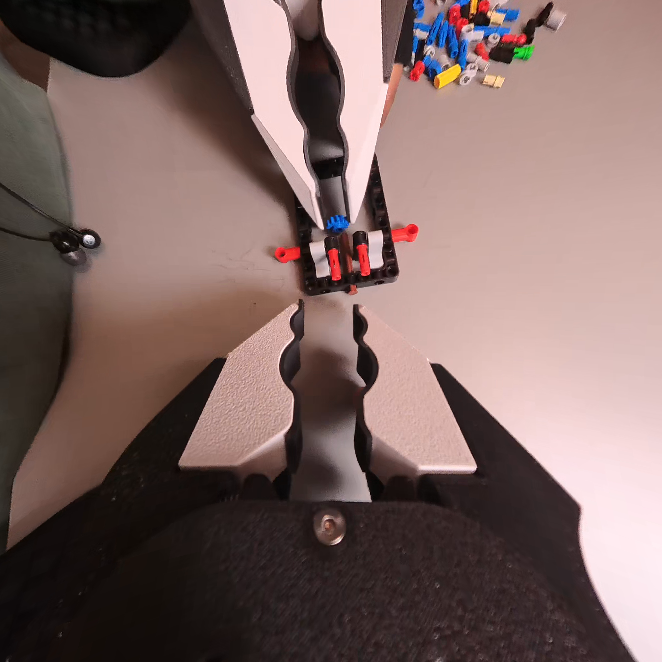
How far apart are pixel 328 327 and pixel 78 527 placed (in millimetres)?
164

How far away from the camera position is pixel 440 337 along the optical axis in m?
0.159

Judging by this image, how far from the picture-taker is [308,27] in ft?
0.468

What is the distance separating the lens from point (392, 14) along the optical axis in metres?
0.116

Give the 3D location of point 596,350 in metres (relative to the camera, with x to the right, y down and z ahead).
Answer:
(0.141, 0.011, 0.148)

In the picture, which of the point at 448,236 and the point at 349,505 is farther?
the point at 448,236

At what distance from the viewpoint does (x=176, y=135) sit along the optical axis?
0.209m

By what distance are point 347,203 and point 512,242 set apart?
0.330 ft

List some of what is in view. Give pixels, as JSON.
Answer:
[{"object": "cord", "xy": [75, 240]}]

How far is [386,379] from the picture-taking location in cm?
8.7

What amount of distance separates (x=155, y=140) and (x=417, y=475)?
277 millimetres

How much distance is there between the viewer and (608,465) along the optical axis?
0.137 metres

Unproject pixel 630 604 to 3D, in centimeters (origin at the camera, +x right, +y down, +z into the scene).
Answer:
(13.5, 12.3, 12.5)

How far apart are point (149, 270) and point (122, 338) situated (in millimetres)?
49

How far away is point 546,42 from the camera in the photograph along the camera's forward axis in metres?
0.189

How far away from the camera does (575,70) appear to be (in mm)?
183

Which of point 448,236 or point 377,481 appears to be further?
point 448,236

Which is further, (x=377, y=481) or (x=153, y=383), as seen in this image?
(x=153, y=383)
